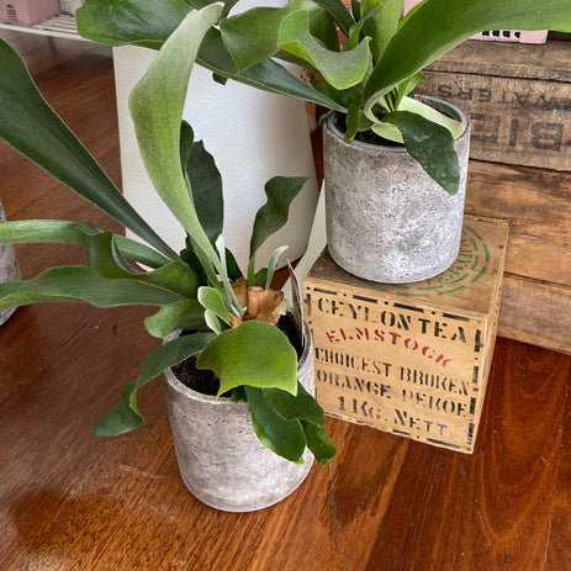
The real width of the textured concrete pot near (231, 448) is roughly 15cm.
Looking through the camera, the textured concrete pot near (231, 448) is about 90cm away.
